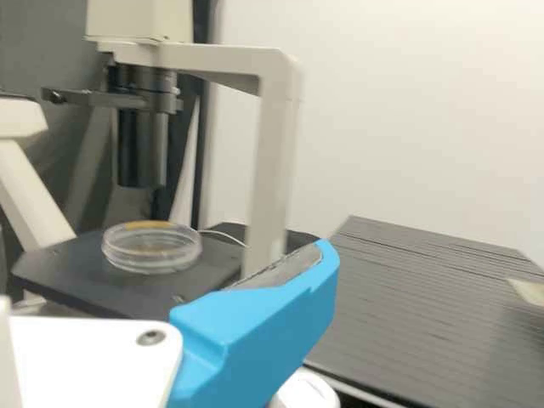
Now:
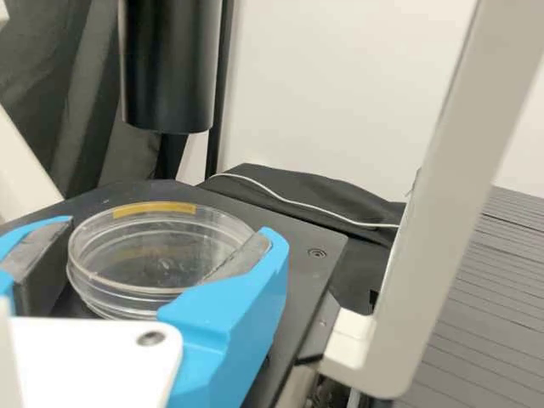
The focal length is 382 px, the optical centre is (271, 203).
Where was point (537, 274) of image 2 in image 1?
[403, 278]
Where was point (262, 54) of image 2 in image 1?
[232, 136]
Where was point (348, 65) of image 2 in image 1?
[297, 141]
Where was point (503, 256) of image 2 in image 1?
[384, 268]
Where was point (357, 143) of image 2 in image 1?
[311, 201]
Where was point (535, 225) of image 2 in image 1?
[427, 252]
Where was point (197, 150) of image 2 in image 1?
[183, 213]
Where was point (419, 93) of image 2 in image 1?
[353, 160]
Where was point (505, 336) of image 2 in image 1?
[352, 306]
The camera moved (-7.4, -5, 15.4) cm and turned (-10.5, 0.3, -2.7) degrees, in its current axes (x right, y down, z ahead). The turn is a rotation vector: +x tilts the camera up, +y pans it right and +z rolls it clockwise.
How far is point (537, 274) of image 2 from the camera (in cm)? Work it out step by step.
Same point in image 1: (403, 278)
Lens distortion: small
With the camera's turn undone = (403, 278) rotated by (10.5, -0.3, 2.7) degrees = (396, 213)
Parallax in x = 396 - 537 = -141 px
Pixels from centre = 396 - 271 = 125 px
Depth = (focal length · move right - pixels from centre · move ahead) / parallax = (382 · (-7.4) - 125 · 15.4) / (-141) = (-2826.8 - 1925) / (-141) = -4751.8 / (-141) = 33.7 cm
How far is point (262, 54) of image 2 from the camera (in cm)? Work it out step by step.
Same point in image 1: (232, 136)
Lens distortion: small
With the camera's turn undone = (232, 136) rotated by (10.5, -0.3, 2.7) degrees = (233, 59)
Parallax in x = 233 - 262 = -29 px
Pixels from centre = 233 - 271 = -38 px
Depth = (focal length · move right - pixels from centre · move ahead) / parallax = (382 · (-7.4) - (-38) · 15.4) / (-29) = (-2826.8 - (-585.2)) / (-29) = -2241.6 / (-29) = 77.3 cm
